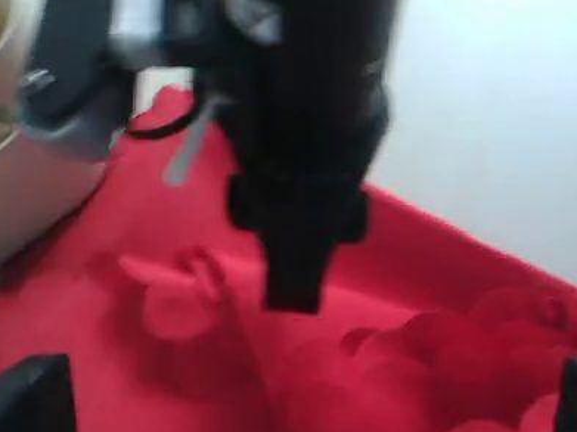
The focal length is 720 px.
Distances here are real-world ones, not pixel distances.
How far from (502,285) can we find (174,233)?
185 mm

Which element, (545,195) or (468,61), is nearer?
(545,195)

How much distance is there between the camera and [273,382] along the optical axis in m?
0.372

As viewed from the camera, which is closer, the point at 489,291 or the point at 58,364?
the point at 58,364

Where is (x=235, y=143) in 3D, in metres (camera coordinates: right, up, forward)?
(-0.017, 0.024, 0.237)

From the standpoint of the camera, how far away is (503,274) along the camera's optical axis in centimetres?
38.9

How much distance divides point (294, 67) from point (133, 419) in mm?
238

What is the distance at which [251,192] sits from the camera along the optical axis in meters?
0.250

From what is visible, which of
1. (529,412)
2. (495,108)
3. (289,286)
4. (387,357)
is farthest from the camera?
(495,108)

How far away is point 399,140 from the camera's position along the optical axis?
1.480 feet

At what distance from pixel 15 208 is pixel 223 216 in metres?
0.116

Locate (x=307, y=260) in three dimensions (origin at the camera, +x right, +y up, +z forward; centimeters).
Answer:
(0.7, -1.7, 27.7)

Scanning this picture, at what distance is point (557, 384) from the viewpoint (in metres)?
0.345

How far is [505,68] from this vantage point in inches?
18.27

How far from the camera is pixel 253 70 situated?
208 millimetres

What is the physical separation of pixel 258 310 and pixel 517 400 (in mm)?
138

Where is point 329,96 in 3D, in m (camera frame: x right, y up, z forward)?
(0.012, 0.034, 0.207)

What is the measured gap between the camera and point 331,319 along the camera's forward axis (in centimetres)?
38.7

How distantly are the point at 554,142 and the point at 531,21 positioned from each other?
0.096 metres

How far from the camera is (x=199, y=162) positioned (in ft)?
1.464

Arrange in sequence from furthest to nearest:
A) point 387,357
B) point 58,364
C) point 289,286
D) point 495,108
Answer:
point 495,108, point 387,357, point 289,286, point 58,364

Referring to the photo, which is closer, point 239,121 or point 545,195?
point 239,121

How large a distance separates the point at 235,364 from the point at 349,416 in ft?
0.232
